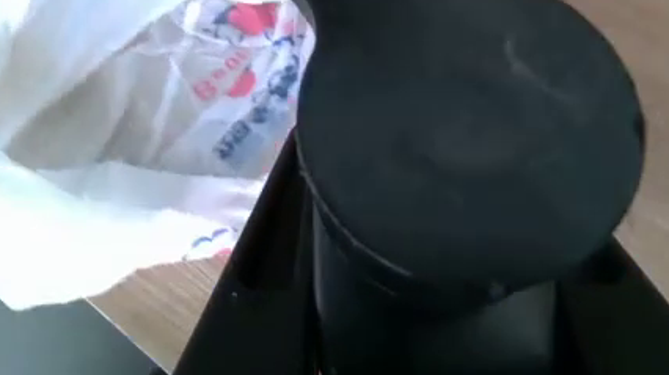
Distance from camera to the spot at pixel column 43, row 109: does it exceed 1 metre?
no

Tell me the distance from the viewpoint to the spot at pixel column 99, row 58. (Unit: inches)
roughly 16.0 inches

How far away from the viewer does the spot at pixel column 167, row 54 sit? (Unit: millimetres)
roughly 410 millimetres

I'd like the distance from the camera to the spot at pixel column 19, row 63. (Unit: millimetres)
roughly 383 millimetres

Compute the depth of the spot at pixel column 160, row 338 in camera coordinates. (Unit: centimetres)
roughly 33.5 centimetres

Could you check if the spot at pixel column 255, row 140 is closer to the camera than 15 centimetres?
no

